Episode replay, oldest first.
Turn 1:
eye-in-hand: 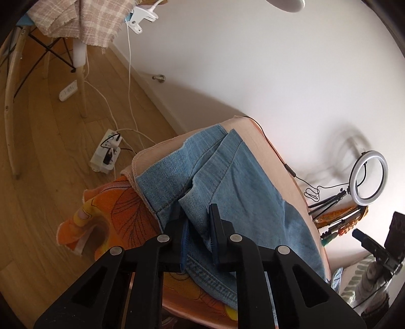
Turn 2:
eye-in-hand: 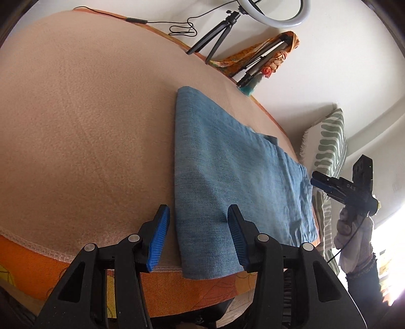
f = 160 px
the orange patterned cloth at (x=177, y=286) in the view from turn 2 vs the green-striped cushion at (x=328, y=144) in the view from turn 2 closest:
the orange patterned cloth
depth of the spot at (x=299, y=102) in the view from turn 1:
49.3 cm
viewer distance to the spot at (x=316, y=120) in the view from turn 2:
72.2 cm
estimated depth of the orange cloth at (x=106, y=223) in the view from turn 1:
9.5 cm
